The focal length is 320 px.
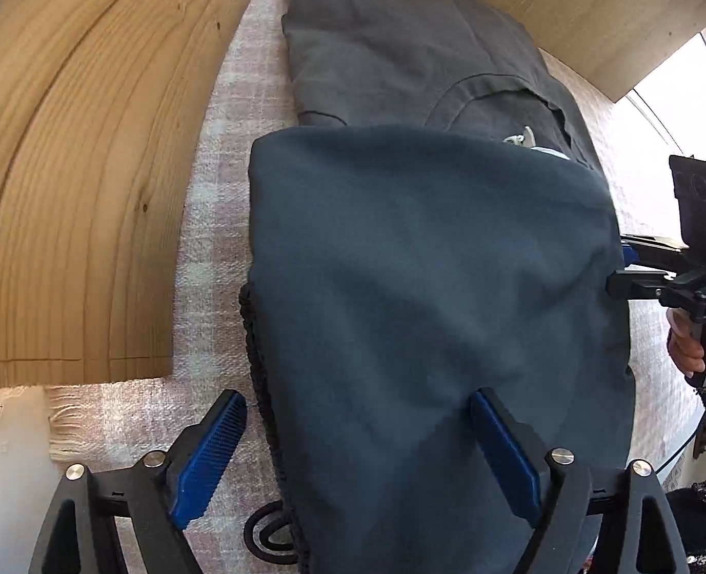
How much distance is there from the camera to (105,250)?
0.261ft

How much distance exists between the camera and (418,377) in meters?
0.10

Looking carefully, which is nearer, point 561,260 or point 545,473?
point 545,473

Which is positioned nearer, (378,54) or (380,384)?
(380,384)

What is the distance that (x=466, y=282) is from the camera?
113 mm

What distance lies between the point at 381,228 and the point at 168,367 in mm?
105

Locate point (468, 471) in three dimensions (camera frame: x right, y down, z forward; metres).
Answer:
(0.044, 0.070, 0.100)

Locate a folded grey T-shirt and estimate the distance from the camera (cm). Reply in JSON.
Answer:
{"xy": [403, 54], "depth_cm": 15.5}

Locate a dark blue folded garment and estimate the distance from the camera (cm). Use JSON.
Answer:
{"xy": [439, 315], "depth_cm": 10.5}

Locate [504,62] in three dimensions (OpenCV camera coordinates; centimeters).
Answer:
(11.8, -18.0, 18.1)

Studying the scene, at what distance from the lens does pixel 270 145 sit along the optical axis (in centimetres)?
10.6

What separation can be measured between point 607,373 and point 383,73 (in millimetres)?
224

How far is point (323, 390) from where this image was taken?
9.1cm

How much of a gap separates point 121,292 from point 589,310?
0.22 metres

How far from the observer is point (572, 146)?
7.72 inches

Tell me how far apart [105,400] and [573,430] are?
0.24 metres

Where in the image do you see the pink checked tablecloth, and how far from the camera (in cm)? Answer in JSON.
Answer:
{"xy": [218, 202], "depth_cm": 13.7}

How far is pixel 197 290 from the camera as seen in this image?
12.9 centimetres

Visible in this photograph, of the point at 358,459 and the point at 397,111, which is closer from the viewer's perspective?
the point at 358,459

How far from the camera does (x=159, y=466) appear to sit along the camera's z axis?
0.197 feet
